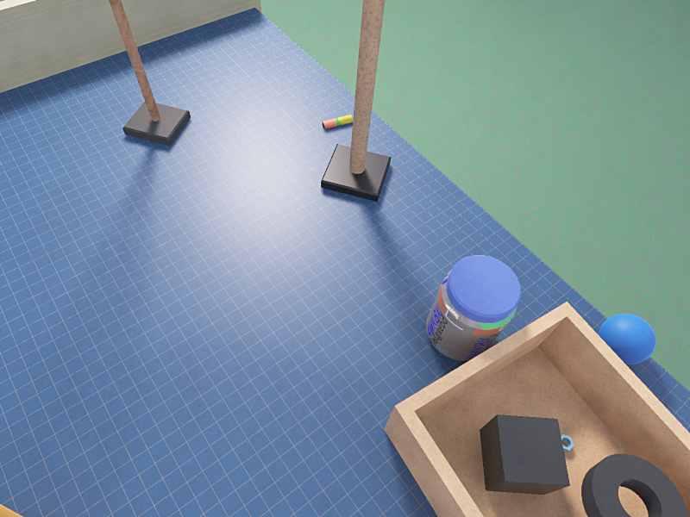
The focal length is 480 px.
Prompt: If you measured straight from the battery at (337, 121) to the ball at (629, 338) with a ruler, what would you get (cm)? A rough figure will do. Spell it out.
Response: forty-five centimetres

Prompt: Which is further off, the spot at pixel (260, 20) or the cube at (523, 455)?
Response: the spot at pixel (260, 20)

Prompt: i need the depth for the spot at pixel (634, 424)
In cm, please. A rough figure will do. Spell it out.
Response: forty-three centimetres

